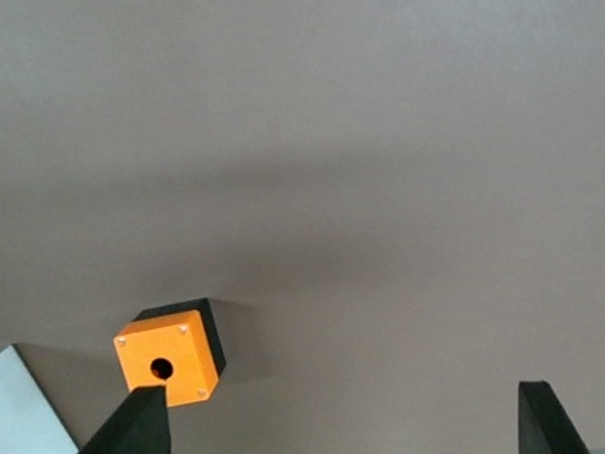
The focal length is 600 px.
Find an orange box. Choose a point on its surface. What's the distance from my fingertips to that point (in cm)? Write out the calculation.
Where the fingertips would meet: at (343, 391), depth ≈ 16.4 cm
Orange box: at (169, 348), depth ≈ 53.6 cm
Ahead = object depth - fingertip depth = 53.6 - 16.4 = 37.2 cm
Right of the fingertips ≈ -18.2 cm
Down from the fingertips ≈ 9.7 cm
Straight-line distance = √(ahead² + right² + down²) = √(37.2² + (-18.2)² + 9.7²) = 42.5 cm
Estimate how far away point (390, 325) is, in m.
0.596
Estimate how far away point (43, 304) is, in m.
0.596
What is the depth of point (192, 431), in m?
0.621
